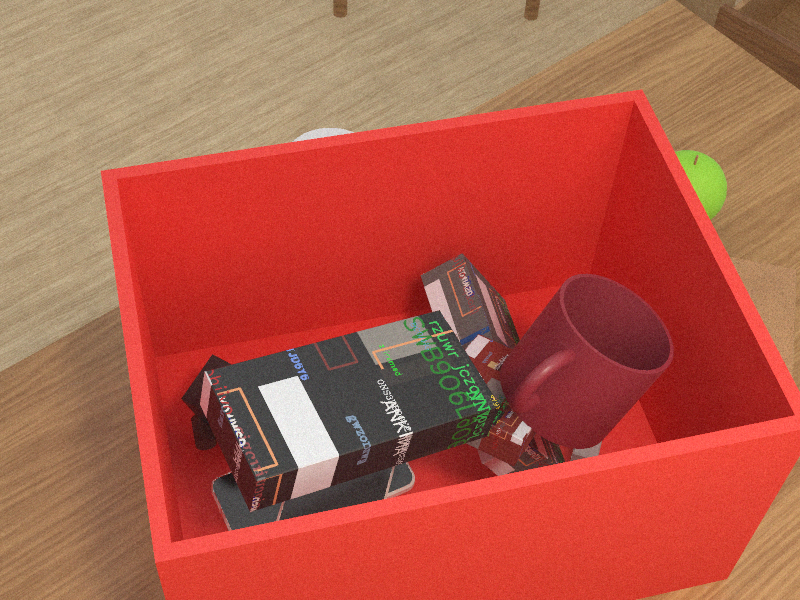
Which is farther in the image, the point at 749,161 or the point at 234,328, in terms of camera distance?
the point at 749,161

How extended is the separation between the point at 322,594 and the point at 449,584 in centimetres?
8.8

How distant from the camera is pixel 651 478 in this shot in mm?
749

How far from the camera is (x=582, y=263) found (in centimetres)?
106.4

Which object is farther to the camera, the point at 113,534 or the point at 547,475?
the point at 113,534

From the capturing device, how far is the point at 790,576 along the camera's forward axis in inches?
36.46

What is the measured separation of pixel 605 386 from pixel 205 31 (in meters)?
1.774

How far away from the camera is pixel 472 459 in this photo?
3.193 feet

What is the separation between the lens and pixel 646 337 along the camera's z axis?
2.804 ft

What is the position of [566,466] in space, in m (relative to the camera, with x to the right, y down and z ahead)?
(0.098, 0.098, 0.724)

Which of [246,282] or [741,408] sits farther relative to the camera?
[246,282]

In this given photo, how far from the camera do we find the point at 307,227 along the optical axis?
937 millimetres

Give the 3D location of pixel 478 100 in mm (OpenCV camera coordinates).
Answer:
(147, -374, 2308)

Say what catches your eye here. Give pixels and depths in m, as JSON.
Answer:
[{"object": "mug", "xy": [579, 371], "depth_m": 0.798}]

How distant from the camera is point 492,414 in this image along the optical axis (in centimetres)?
80.5

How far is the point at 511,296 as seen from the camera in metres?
1.073

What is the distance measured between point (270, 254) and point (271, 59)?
4.835ft

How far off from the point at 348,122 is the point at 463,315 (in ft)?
4.461
